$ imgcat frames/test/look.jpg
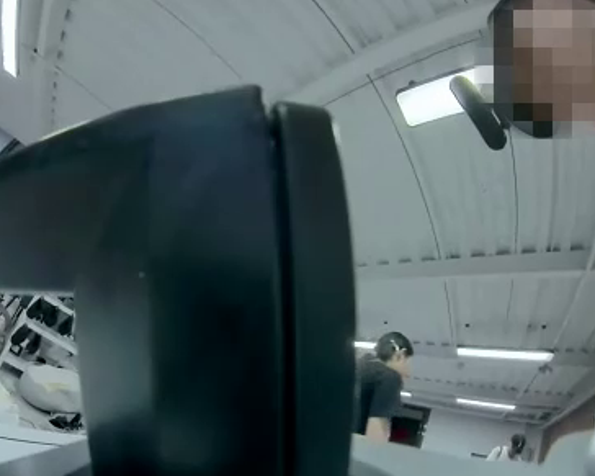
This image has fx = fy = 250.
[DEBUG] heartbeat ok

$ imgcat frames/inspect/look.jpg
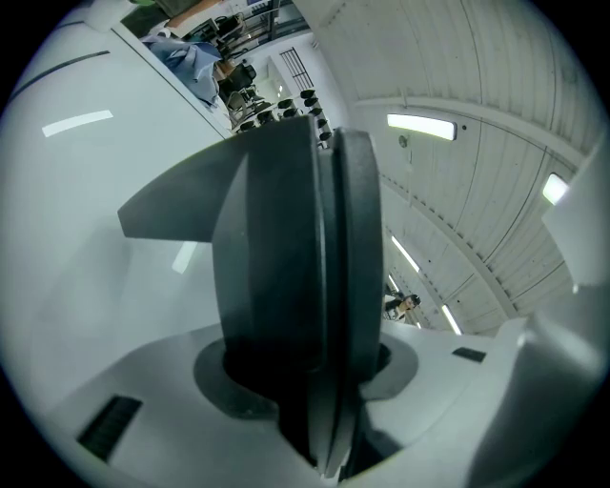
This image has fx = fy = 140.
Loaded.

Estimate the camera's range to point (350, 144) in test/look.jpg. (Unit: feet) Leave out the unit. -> 6.5
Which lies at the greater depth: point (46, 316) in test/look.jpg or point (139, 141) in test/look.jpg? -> point (46, 316) in test/look.jpg
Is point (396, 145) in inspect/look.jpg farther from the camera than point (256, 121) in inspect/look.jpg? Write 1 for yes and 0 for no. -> 1
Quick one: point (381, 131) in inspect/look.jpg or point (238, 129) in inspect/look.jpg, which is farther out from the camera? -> point (381, 131) in inspect/look.jpg
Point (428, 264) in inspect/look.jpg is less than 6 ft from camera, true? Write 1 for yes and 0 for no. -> 0
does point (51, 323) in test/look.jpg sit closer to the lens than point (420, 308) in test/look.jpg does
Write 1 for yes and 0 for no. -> 1
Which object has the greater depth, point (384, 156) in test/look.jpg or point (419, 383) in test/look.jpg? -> point (419, 383) in test/look.jpg
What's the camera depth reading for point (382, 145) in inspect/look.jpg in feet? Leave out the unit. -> 8.7
